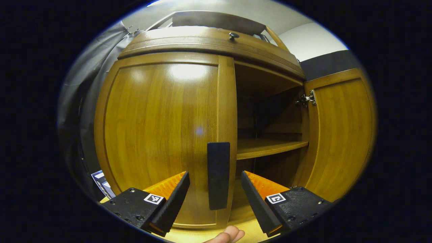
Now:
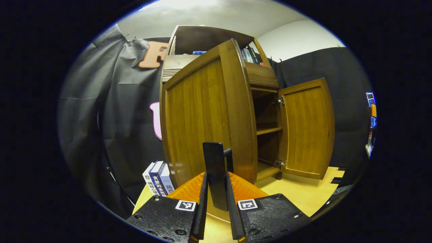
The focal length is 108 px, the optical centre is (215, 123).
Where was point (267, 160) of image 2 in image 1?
hidden
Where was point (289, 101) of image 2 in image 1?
[323, 99]
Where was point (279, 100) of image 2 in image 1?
[307, 98]
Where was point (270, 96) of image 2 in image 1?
[292, 91]
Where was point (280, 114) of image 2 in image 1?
[309, 121]
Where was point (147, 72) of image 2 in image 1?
hidden
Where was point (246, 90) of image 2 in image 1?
moved
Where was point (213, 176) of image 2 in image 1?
on the gripper
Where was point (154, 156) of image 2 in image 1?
hidden
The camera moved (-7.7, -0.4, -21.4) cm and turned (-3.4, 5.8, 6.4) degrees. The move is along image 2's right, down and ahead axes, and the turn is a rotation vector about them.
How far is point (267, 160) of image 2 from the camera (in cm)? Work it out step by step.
Same point in image 1: hidden, so can't triangulate
Estimated depth ≈ 62.7 cm
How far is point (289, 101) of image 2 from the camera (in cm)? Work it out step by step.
Same point in image 1: (323, 99)
Lens distortion: too large to triangulate
Estimated depth ≈ 41.9 cm
